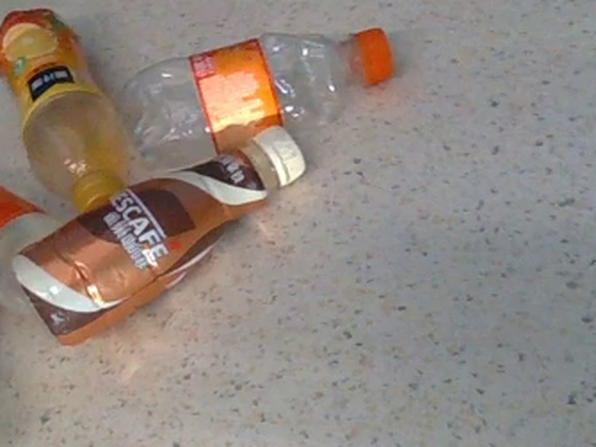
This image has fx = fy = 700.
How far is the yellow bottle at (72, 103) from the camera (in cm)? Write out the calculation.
Real size ≈ 5.3 cm
Edge pixels: (21, 122), (101, 93)
Size in pixels = √((101 − 21)² + (122 − 93)²) = 85 px
Depth = focal length × real size ÷ size in pixels = 700 × 5.3 ÷ 85 = 43.6 cm
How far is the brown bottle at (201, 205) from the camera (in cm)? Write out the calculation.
Real size ≈ 16.0 cm
Edge pixels: (34, 307), (295, 148)
Size in pixels = √((295 − 34)² + (307 − 148)²) = 306 px
Depth = focal length × real size ÷ size in pixels = 700 × 16.0 ÷ 306 = 36.6 cm
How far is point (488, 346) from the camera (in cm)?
30.3
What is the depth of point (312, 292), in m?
0.353
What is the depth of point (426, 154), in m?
0.373
